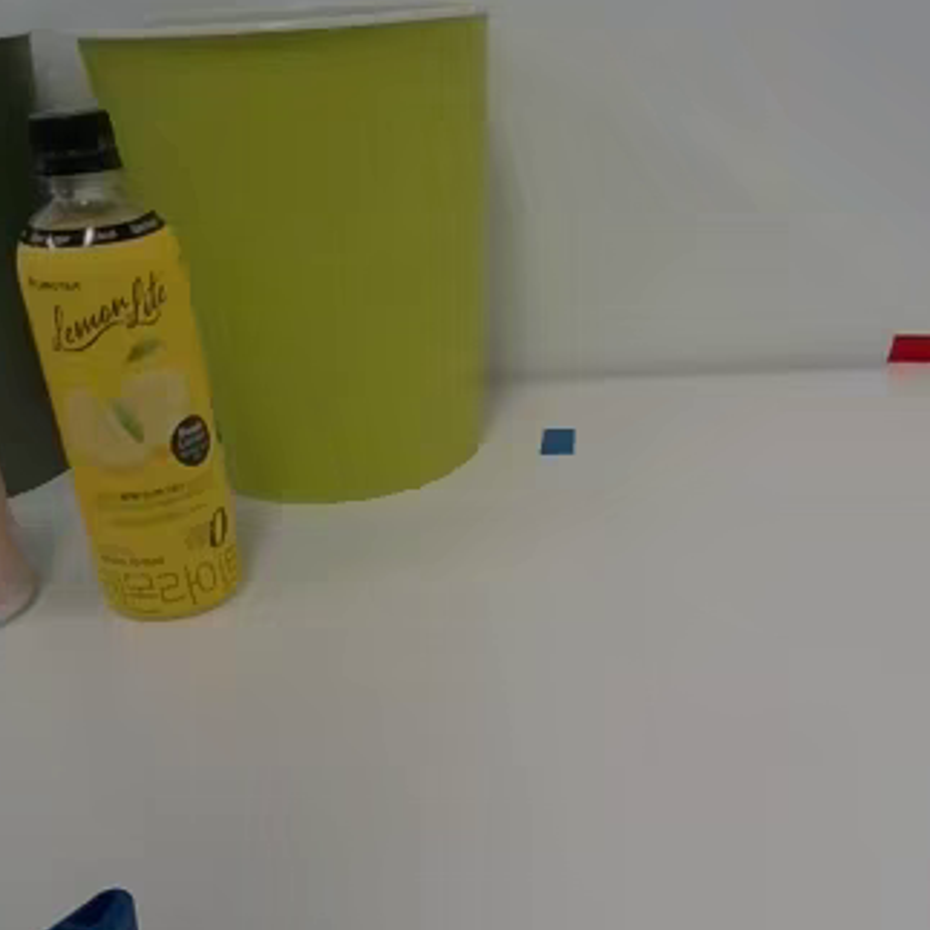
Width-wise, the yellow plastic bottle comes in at 59 mm.
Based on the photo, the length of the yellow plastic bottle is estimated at 204 mm.
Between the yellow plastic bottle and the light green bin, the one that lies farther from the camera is the light green bin.
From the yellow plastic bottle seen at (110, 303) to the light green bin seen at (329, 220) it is 125 mm.
